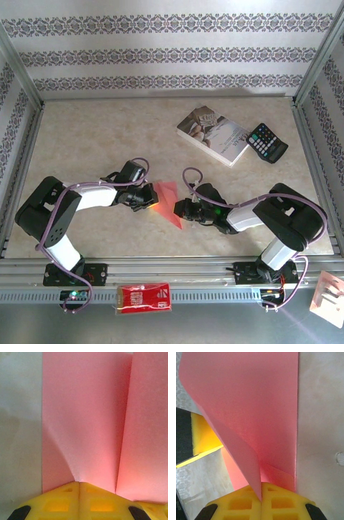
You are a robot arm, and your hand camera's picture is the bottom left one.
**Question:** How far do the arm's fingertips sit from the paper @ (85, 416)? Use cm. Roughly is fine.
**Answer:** 5

